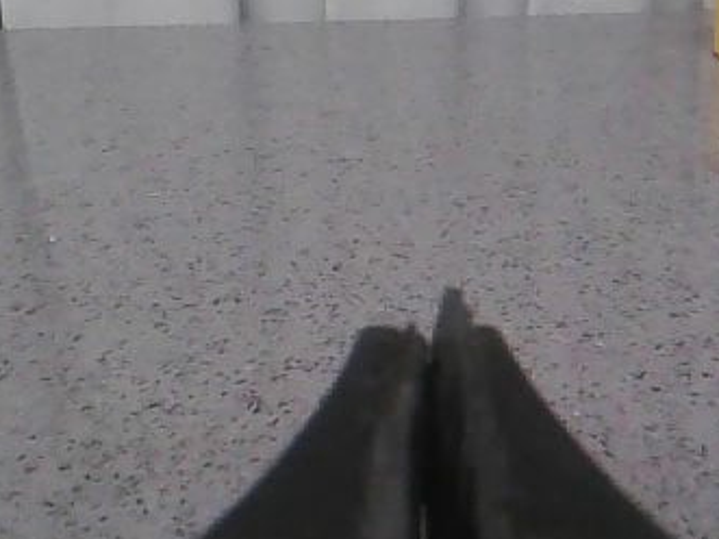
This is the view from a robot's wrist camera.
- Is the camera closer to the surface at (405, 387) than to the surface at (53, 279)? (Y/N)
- Y
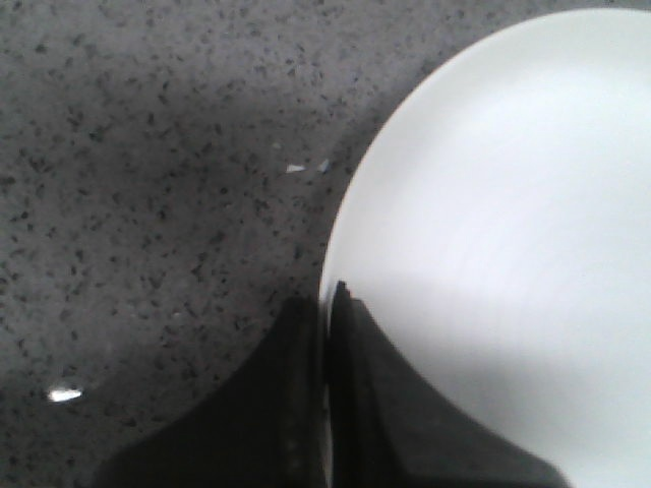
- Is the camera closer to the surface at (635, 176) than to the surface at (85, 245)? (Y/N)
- N
